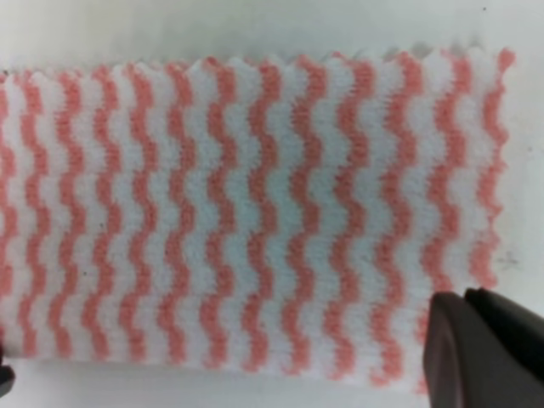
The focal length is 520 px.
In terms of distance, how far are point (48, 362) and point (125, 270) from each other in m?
0.050

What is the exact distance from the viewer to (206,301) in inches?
6.64

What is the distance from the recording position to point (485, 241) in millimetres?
154

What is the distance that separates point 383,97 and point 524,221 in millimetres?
56

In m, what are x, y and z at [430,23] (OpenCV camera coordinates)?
(0.052, -0.061, 0.163)

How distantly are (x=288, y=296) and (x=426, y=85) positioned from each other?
0.077 m

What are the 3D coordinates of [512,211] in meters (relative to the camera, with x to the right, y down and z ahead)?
(0.074, -0.002, 0.155)

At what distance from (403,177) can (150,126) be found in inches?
3.36

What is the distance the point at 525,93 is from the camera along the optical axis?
15.6 centimetres

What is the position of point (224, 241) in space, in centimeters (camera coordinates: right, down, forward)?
(-1.2, 0.7, 16.9)

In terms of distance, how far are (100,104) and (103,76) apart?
10 millimetres

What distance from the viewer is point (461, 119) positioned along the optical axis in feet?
0.508

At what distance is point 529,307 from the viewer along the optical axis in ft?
0.510

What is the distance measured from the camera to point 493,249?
154 millimetres

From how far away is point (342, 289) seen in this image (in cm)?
16.1

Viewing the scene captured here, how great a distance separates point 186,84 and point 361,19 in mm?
61

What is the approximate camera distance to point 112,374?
0.606 feet

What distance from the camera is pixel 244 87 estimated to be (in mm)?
169
